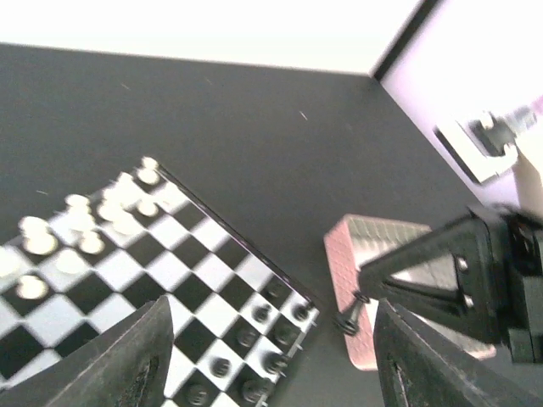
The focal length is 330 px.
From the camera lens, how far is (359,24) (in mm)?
717

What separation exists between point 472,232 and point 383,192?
401 mm

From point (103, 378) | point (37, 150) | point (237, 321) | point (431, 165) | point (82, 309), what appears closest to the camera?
point (103, 378)

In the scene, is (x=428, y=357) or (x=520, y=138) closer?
(x=428, y=357)

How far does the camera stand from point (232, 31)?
1.978 feet

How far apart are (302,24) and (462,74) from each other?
1.184 ft

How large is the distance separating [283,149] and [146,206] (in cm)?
24.9

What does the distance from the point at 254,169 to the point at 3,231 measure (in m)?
0.292

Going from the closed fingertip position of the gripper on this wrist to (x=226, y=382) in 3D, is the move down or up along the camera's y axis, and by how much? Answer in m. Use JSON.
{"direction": "down", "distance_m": 0.120}

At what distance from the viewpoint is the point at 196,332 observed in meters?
0.302

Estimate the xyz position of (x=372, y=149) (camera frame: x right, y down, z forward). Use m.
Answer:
(0.188, -0.107, 0.628)

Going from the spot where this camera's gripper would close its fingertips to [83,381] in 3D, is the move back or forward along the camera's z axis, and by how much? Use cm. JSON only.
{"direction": "back", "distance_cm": 4.1}

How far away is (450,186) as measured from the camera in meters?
0.660

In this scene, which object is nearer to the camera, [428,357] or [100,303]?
[428,357]

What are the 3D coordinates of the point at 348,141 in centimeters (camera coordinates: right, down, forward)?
(14.0, -12.0, 61.5)

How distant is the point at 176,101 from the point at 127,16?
0.154 metres

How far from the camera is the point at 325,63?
772 millimetres

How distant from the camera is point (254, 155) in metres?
0.495

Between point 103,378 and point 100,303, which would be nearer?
point 103,378

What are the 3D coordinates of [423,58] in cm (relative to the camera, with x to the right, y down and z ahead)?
(35.5, -34.8, 77.4)

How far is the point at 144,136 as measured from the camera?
1.430 feet

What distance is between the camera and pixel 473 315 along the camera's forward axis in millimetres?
175

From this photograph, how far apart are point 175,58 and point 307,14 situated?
270mm

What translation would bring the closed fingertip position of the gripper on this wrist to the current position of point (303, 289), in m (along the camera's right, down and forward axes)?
(0.034, 0.060, 0.277)

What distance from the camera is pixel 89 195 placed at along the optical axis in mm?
348

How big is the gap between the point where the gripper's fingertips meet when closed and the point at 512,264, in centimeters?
13.5

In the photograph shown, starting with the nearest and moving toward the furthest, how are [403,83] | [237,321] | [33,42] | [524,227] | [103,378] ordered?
1. [103,378]
2. [524,227]
3. [237,321]
4. [33,42]
5. [403,83]
